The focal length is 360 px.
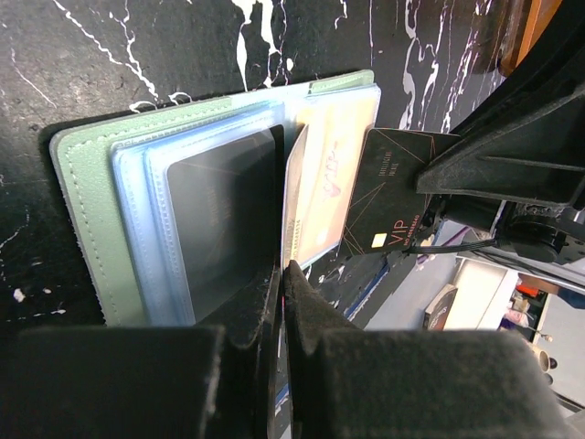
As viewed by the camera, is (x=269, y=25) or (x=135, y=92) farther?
(x=269, y=25)

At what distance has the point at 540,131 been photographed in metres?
0.174

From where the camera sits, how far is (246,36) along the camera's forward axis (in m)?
0.121

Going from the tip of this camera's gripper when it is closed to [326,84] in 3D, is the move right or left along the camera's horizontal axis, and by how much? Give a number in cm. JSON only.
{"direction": "right", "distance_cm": 2.0}

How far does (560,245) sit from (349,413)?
0.394 m

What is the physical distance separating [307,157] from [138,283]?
0.285ft

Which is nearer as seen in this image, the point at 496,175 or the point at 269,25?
the point at 269,25

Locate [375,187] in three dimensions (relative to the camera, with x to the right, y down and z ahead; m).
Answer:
(0.051, -0.020, 0.204)

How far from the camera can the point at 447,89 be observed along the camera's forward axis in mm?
309

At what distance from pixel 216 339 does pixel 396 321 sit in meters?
0.490

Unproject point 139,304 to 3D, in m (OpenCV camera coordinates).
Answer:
(-0.050, 0.028, 0.121)

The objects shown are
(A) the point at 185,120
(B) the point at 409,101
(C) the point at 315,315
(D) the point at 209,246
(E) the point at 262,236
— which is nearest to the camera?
(C) the point at 315,315

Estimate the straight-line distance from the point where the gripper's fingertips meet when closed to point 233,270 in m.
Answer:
0.021

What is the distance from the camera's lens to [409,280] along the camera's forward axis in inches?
17.83

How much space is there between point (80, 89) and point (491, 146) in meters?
0.183

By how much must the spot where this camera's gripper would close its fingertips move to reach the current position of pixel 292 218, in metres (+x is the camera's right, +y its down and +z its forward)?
(0.005, -0.021, 0.014)

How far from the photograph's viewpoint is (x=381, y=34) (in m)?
0.190

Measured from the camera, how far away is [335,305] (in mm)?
286

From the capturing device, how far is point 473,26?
1.008 ft

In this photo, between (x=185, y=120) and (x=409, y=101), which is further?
(x=409, y=101)

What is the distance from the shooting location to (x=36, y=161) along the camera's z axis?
3.36 inches

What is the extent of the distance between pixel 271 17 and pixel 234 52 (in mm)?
21

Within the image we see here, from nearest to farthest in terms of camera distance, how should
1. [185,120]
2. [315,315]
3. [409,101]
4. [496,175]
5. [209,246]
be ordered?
[315,315] → [185,120] → [209,246] → [496,175] → [409,101]

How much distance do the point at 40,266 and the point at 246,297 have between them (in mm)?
56

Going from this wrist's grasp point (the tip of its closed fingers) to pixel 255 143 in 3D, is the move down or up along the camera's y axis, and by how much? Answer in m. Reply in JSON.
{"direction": "up", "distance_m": 0.049}

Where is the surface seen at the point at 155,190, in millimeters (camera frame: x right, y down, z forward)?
(-39, -9, 108)

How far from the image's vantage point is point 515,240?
1.151 feet
